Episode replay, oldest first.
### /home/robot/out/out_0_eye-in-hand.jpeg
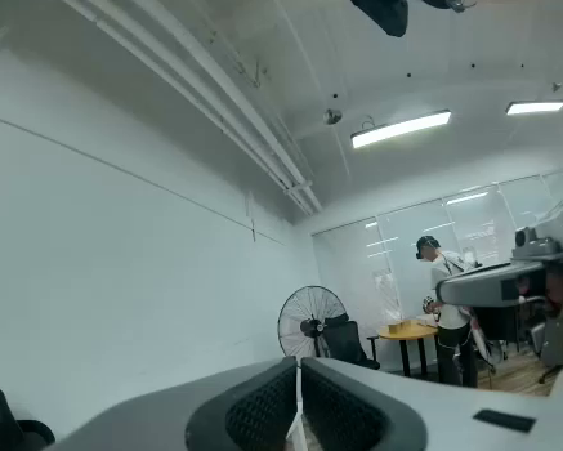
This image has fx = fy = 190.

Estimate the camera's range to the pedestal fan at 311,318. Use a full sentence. The pedestal fan at 311,318 has a depth from the camera of 1.61 m.
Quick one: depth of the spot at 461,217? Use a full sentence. The distance from the camera to the spot at 461,217 is 2.16 m.
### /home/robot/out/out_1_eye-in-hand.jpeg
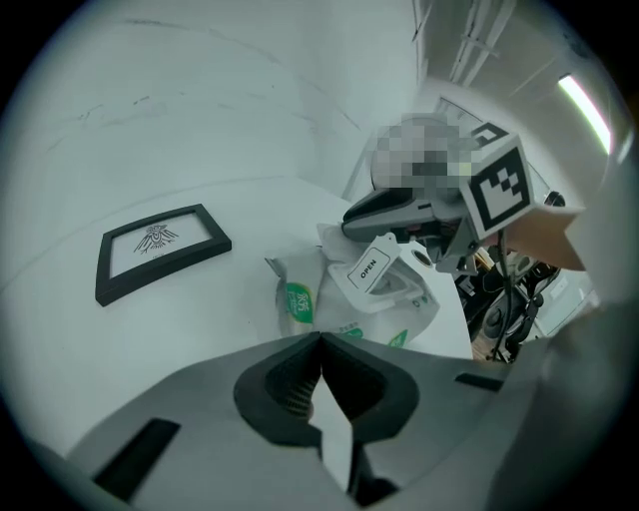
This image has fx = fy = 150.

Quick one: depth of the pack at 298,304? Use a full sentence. The pack at 298,304 has a depth from the camera of 0.11 m.
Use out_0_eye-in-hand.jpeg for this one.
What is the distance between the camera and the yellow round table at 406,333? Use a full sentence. Relative to the camera, the yellow round table at 406,333 sits at a depth of 1.54 m.
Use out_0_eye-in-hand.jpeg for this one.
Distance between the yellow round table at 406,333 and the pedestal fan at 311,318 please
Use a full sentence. Between the yellow round table at 406,333 and the pedestal fan at 311,318, the distance is 1.03 m.
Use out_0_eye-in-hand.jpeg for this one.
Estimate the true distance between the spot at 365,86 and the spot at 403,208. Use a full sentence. The spot at 365,86 and the spot at 403,208 sit about 1.80 m from each other.
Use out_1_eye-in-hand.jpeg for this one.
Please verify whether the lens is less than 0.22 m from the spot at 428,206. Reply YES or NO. YES
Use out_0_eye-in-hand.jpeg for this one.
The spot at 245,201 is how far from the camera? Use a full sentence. The spot at 245,201 has a depth from the camera of 2.17 m.
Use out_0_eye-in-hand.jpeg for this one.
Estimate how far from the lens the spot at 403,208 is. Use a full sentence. The distance between the camera and the spot at 403,208 comes out to 2.61 m.
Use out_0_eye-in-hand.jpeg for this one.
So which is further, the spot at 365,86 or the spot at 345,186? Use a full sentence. Measured from the camera, the farther of the spot at 365,86 and the spot at 345,186 is the spot at 345,186.
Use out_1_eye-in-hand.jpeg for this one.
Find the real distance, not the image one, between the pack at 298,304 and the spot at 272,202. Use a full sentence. The distance from the pack at 298,304 to the spot at 272,202 is 0.26 m.
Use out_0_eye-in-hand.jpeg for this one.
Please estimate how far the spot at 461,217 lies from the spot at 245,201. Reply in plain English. Straight-line distance, the spot at 461,217 to the spot at 245,201: 2.96 m.
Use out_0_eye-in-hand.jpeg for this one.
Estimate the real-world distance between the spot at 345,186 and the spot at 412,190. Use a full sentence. As the crow flies, the spot at 345,186 to the spot at 412,190 is 1.05 m.
